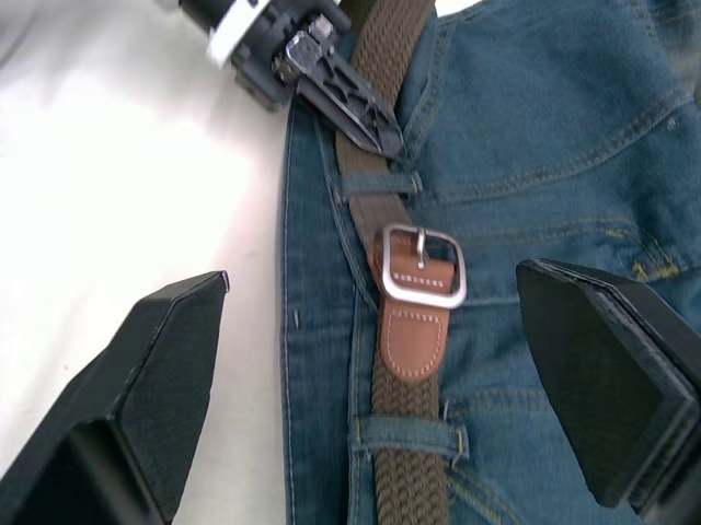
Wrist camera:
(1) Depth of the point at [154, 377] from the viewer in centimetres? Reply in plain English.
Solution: That's 6.5 centimeters.
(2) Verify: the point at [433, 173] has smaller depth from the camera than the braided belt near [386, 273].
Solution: Nope
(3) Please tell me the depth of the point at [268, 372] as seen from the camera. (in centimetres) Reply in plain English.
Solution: About 17.4 centimeters.
